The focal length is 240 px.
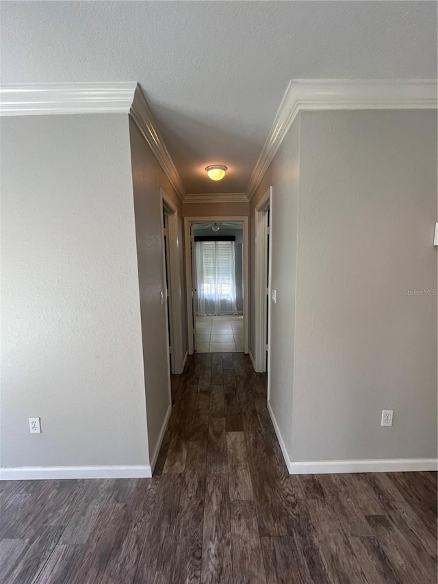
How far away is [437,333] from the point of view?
5.08ft

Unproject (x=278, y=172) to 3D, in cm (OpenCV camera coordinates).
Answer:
(46, -93, 189)

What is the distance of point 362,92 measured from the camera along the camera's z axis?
1.35m

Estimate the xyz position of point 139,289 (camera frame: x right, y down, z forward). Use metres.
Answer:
(-0.50, -0.02, 1.54)

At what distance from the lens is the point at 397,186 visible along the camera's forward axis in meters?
1.44

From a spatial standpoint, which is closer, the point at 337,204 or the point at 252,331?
the point at 337,204

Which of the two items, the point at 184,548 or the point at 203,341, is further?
the point at 203,341

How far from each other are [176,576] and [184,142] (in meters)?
2.66

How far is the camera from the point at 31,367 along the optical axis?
1.55m

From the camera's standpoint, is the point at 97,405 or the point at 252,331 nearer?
the point at 97,405

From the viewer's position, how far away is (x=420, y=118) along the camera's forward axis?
4.63ft

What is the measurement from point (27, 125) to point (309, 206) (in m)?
1.71

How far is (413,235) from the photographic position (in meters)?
1.48

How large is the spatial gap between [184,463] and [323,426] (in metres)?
1.02

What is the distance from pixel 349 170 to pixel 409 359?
1.26m

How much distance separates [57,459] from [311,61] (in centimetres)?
277

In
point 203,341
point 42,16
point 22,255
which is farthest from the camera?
point 203,341

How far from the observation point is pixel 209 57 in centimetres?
115

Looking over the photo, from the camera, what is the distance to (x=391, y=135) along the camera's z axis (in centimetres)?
142

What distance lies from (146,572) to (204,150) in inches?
107

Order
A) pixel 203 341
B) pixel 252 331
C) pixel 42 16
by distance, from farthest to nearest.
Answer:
pixel 203 341, pixel 252 331, pixel 42 16

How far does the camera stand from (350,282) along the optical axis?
150cm

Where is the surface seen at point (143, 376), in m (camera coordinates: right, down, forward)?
(-0.50, 0.56, 1.59)
